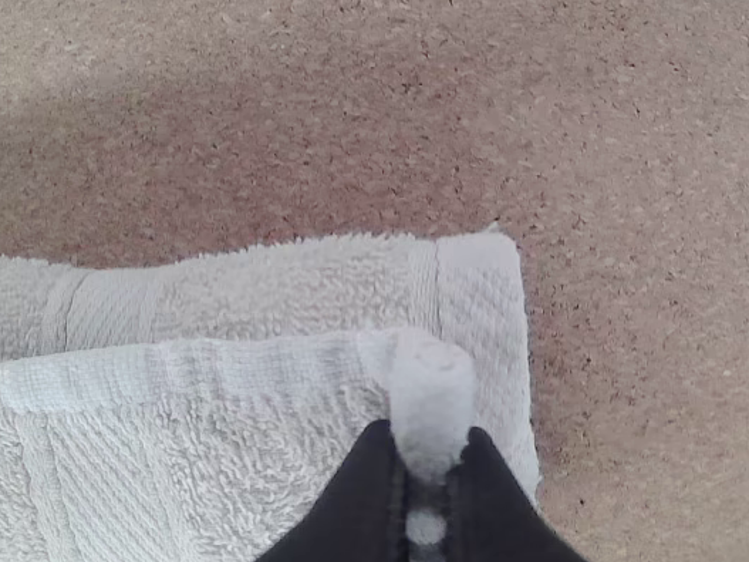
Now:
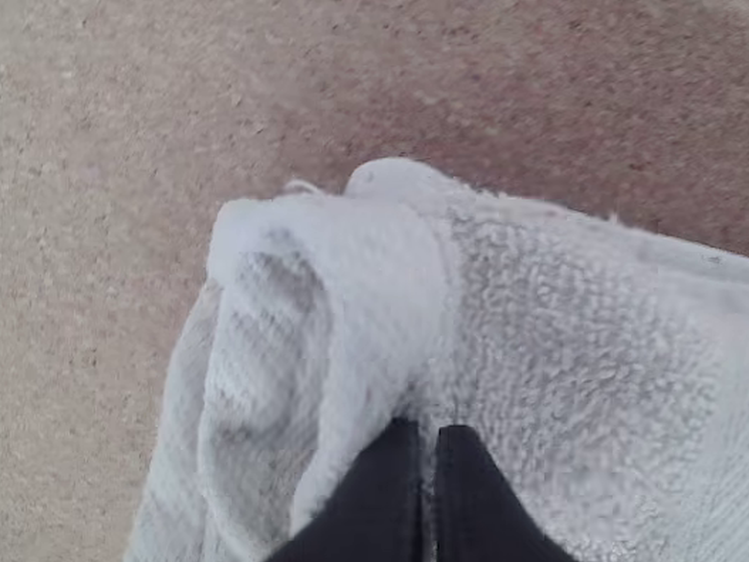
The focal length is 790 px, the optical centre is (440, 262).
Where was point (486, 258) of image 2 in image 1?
out of view
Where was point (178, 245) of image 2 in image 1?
out of view
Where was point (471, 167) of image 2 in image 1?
out of view
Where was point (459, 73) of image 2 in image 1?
out of view
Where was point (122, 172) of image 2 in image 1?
out of view
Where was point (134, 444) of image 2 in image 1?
out of view
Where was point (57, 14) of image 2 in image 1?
out of view
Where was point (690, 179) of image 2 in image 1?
out of view
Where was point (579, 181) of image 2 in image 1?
out of view
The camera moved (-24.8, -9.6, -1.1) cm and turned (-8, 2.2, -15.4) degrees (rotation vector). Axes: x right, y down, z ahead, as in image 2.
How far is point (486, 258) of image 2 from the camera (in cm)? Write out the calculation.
Same point in image 1: out of view, so can't triangulate
Estimated depth ≈ 11.5 cm
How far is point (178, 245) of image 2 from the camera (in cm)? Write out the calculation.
Same point in image 1: out of view, so can't triangulate
Estimated depth ≈ 11.8 cm
